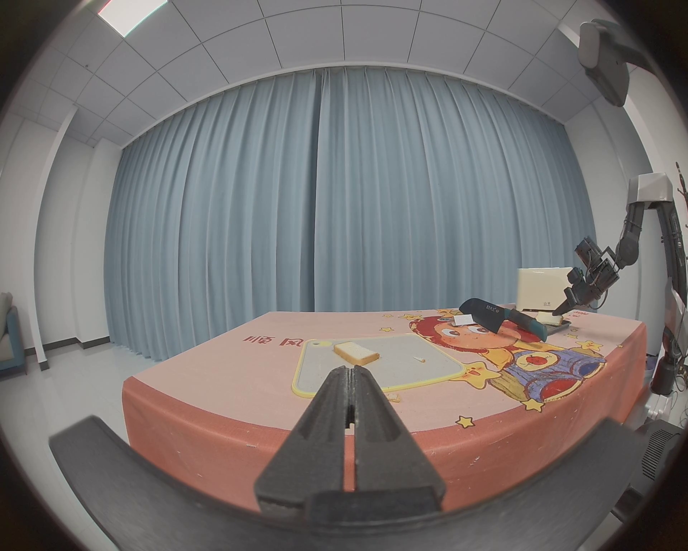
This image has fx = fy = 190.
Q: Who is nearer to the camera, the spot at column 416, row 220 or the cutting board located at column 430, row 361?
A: The cutting board located at column 430, row 361.
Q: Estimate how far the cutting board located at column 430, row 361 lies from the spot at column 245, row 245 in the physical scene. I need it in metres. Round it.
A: 1.35 m.
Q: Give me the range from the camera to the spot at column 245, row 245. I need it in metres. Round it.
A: 1.25 m.
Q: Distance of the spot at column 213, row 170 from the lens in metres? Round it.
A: 1.25 m.
